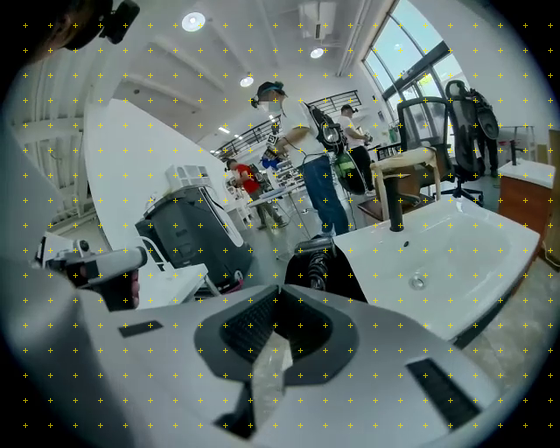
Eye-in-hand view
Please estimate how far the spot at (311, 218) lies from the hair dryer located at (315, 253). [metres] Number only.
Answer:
1.92
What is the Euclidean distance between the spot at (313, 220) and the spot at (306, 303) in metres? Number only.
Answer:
2.08
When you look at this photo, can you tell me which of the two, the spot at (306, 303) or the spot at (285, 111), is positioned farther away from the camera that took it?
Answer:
spot at (285, 111)
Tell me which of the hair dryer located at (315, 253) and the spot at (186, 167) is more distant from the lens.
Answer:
spot at (186, 167)
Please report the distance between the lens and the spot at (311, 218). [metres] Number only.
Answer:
2.21
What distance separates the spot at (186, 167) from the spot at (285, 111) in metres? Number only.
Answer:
2.57
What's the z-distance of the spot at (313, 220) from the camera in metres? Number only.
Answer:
2.08
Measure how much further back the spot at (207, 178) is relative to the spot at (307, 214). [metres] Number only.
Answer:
0.55
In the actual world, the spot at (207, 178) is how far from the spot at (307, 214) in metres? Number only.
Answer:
2.56
